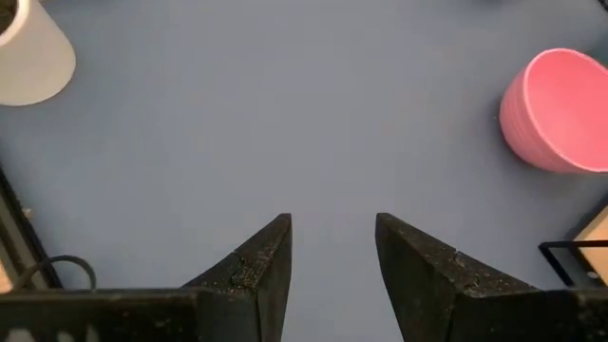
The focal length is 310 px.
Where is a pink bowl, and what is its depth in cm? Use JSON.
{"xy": [554, 105], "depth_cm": 41.0}
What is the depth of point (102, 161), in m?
0.29
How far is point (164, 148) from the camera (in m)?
0.31
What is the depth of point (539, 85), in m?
0.40
